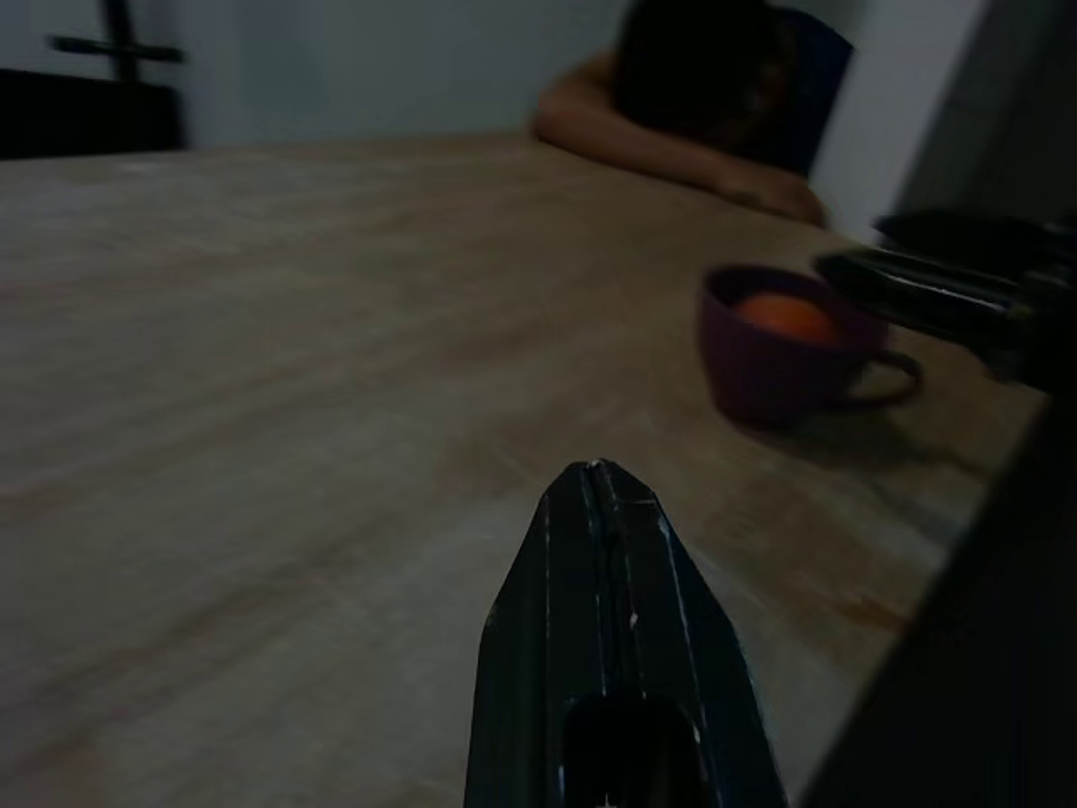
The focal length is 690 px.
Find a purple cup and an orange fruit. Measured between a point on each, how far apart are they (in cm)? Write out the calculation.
Purple cup: pixel (771, 379), depth ≈ 34.0 cm
Orange fruit: pixel (786, 315), depth ≈ 35.3 cm
Gap in the image plane ≈ 3.6 cm
Depth gap = 35.3 − 34.0 = 1.3 cm
Total distance = √(gap in the image plane² + depth gap²) = √(3.6² + 1.3²) = 3.8 cm
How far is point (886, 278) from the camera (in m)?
0.277
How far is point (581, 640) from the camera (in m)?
0.069
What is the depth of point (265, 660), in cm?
21.3
